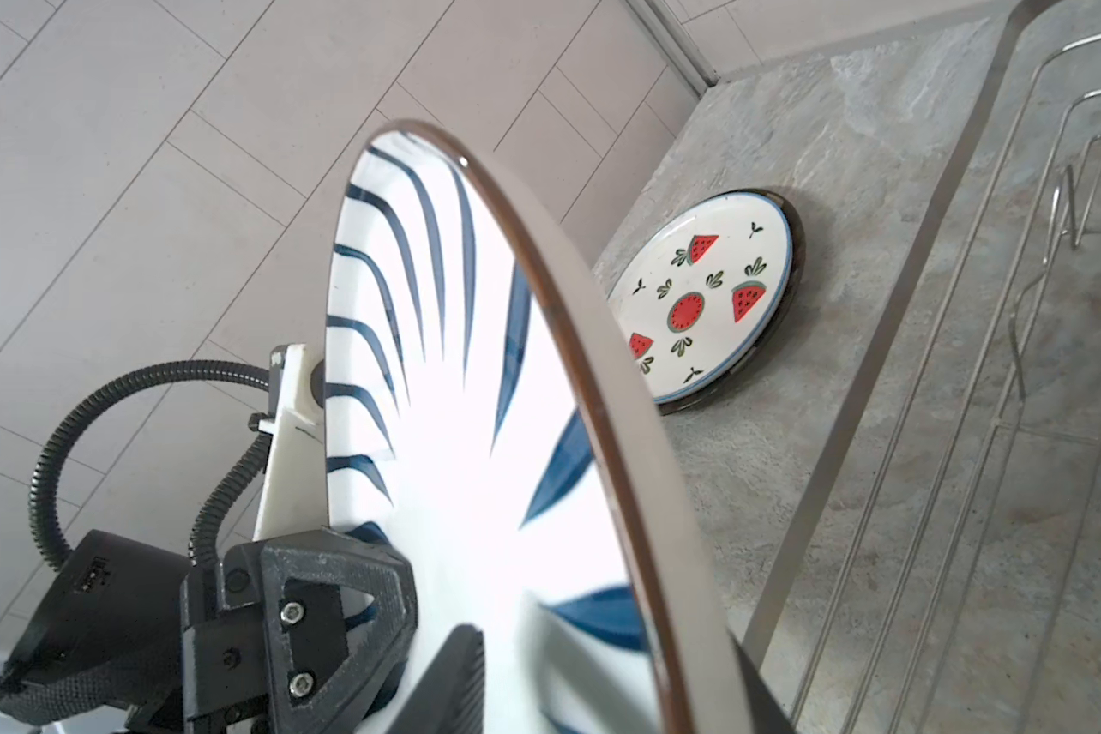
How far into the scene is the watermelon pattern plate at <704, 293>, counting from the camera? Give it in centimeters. 49.9cm
